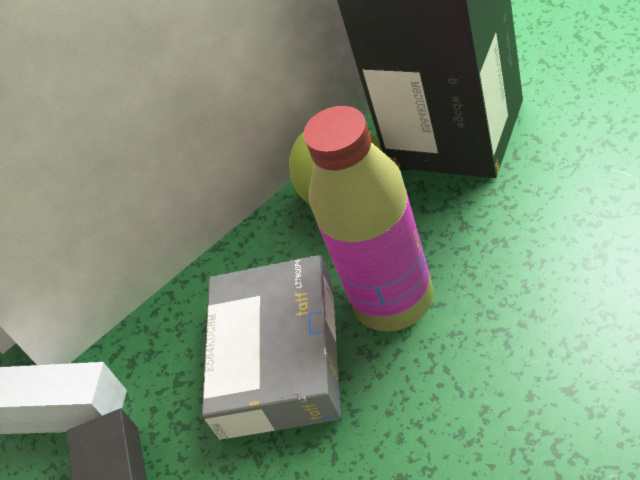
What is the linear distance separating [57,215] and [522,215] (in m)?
0.269

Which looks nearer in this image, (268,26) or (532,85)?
(268,26)

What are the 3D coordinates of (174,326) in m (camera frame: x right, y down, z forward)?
(-0.089, 0.053, 0.556)

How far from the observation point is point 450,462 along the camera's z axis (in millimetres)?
453

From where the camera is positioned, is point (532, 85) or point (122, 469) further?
point (532, 85)

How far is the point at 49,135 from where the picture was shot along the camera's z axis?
1.552 feet

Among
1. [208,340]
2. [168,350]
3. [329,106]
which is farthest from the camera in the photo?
[329,106]

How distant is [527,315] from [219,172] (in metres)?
0.207

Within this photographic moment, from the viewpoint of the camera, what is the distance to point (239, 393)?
477mm

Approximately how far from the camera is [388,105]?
54.6 cm

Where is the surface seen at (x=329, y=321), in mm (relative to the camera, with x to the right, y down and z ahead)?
(5, 46, 508)

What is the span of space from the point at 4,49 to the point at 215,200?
6.93 inches

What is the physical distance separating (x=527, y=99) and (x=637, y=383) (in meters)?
0.222

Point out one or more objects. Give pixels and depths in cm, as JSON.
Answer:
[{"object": "bottle", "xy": [366, 222], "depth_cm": 44.1}]

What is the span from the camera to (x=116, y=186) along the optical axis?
0.517m

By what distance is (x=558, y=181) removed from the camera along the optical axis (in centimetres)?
54.9

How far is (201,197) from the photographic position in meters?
0.564

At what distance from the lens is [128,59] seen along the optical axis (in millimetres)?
482
